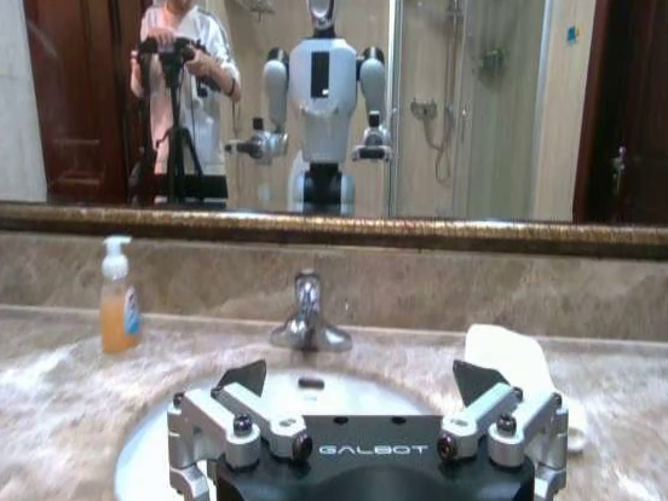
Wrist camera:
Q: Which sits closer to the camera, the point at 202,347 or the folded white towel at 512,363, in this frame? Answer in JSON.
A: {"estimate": "folded white towel at 512,363"}
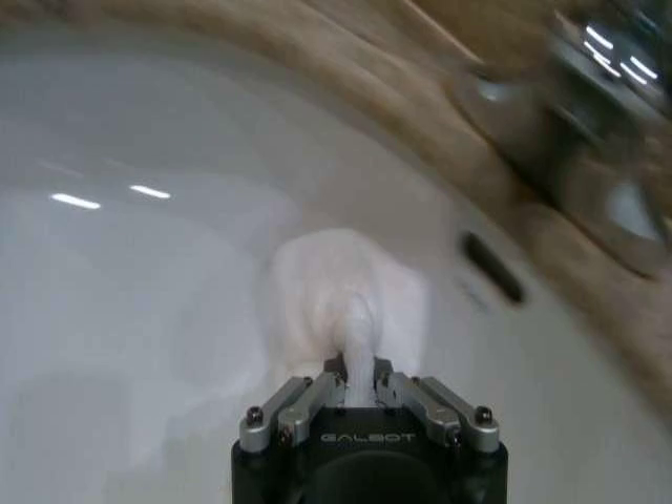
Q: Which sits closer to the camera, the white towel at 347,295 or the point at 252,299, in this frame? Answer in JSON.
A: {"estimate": "white towel at 347,295"}
